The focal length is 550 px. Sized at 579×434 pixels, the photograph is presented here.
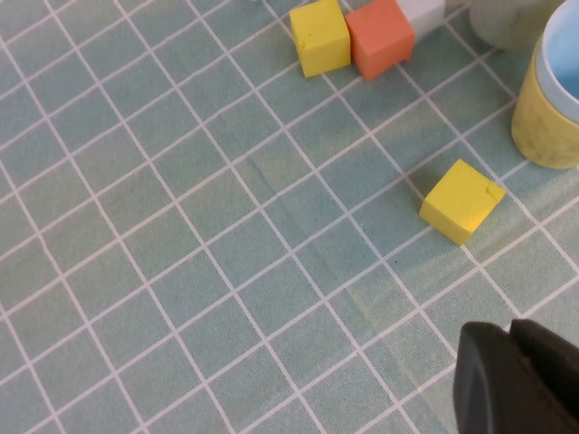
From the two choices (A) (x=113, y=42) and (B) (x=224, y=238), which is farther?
(A) (x=113, y=42)

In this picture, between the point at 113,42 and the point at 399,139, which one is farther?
the point at 113,42

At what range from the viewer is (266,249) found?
37.5cm

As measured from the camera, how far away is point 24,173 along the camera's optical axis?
413 millimetres

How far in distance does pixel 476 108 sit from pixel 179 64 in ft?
0.727

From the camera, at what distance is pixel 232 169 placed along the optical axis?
39.4 centimetres

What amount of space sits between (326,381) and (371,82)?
211mm

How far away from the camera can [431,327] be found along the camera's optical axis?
1.143 feet

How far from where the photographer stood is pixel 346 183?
15.00 inches

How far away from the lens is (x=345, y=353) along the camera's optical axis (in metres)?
0.350

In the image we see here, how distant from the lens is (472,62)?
1.295ft

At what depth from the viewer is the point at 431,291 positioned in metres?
0.354

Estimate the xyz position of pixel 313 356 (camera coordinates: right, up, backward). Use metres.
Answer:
(0.014, -0.086, -0.351)

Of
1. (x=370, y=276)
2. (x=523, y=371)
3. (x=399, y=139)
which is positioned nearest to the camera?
(x=523, y=371)

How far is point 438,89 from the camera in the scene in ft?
1.287

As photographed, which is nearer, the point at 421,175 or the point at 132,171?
the point at 421,175

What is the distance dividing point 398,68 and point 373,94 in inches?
1.07

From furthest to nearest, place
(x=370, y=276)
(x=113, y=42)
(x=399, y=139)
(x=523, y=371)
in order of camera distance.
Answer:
(x=113, y=42)
(x=399, y=139)
(x=370, y=276)
(x=523, y=371)

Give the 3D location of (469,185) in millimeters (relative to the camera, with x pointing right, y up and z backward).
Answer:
(108, 22, -334)

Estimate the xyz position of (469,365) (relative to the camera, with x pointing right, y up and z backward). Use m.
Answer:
(0.034, -0.028, -0.107)

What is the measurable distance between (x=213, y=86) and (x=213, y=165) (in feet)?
0.210

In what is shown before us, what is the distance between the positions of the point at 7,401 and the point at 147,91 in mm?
238

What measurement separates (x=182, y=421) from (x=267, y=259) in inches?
4.55
